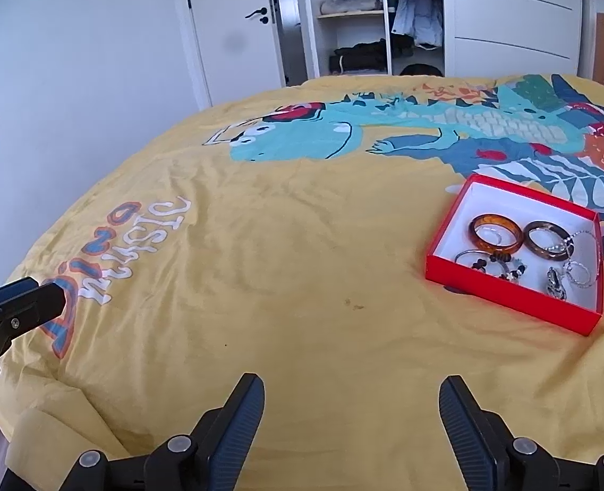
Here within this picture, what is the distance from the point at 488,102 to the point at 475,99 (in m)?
0.049

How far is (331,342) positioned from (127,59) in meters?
2.316

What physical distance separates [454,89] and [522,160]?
624 mm

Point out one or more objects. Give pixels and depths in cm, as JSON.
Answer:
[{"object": "shallow red cardboard tray", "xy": [508, 295], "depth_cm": 27.9}, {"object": "yellow dinosaur-print bedspread", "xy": [291, 262], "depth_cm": 40.5}]

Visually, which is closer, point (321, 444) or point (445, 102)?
point (321, 444)

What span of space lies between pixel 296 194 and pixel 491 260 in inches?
12.53

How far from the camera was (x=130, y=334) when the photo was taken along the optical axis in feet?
1.157

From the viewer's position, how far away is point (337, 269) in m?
0.381

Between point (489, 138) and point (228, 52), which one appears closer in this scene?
point (489, 138)

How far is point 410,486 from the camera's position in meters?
0.182

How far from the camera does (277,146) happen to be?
73.5cm

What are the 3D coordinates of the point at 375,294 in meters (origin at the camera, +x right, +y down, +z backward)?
(0.077, 0.051, -0.337)

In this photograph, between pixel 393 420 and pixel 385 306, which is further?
pixel 385 306

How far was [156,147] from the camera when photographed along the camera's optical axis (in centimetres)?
103.3

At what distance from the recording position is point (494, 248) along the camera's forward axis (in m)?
0.348

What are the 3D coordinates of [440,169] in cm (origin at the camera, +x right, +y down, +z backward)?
(23.0, -13.6, -51.6)

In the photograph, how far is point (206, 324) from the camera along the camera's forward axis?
0.345 m

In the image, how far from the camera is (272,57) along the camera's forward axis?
1825 millimetres
